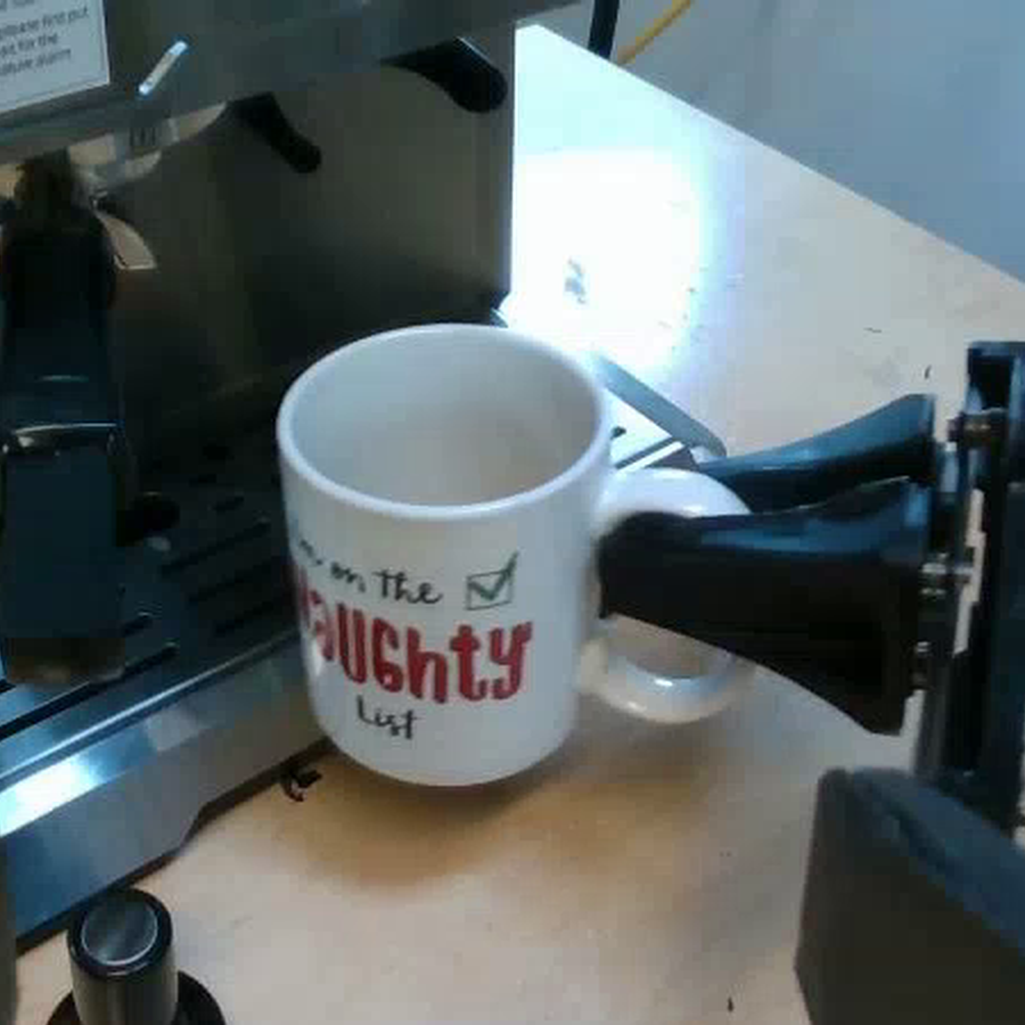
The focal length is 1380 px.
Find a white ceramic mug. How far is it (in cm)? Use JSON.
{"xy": [440, 570], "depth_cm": 30.9}
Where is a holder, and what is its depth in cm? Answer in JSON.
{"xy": [55, 456], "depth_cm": 25.2}
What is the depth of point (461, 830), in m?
0.432
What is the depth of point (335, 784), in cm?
44.1
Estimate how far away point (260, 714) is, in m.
0.398
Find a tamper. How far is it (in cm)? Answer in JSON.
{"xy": [126, 980], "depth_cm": 31.8}
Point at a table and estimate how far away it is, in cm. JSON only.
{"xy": [641, 912], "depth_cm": 41.5}
